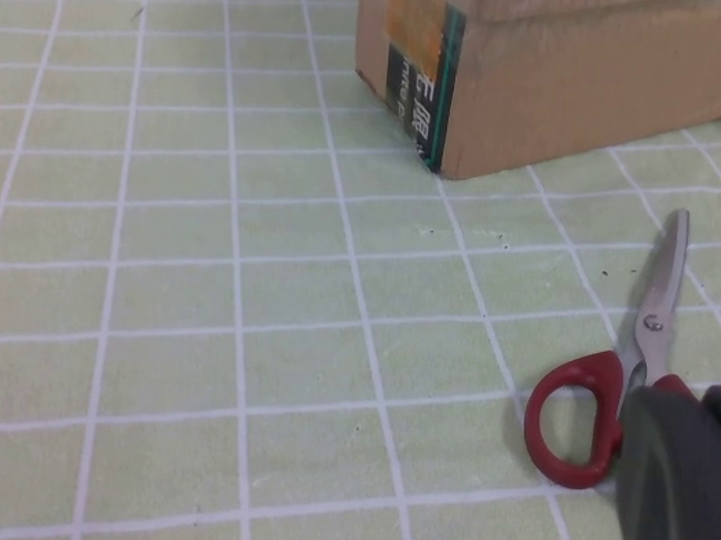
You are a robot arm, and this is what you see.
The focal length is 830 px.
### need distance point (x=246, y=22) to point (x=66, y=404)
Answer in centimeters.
30.2 centimeters.

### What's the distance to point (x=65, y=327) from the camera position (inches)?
12.0 inches.

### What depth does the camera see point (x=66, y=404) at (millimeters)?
279 millimeters.

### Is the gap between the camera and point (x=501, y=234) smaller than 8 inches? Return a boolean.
False

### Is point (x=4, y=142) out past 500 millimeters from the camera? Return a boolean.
False

